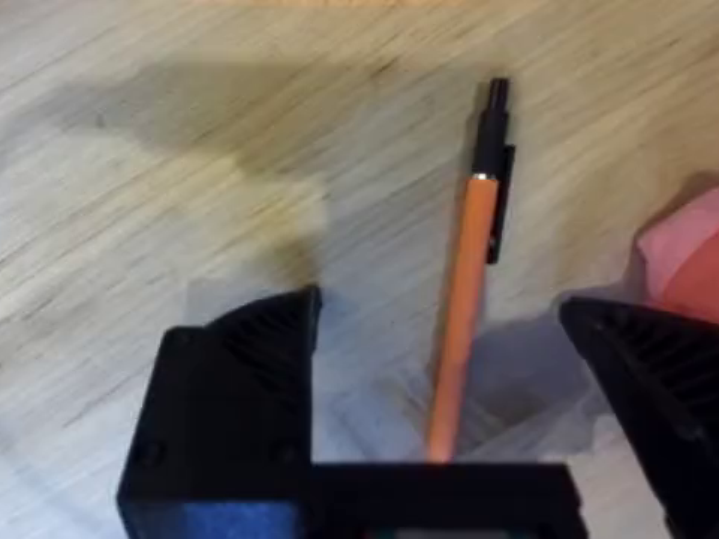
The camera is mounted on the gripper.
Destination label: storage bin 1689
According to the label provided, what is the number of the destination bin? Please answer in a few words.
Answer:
Bin 1689
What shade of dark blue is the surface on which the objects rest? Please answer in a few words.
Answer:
It is pale wood, not dark blue.
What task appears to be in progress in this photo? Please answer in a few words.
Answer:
Picking up a pen
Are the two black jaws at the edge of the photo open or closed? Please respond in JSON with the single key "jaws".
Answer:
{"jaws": "open"}
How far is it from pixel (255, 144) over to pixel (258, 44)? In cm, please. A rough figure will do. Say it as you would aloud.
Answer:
Three centimetres.
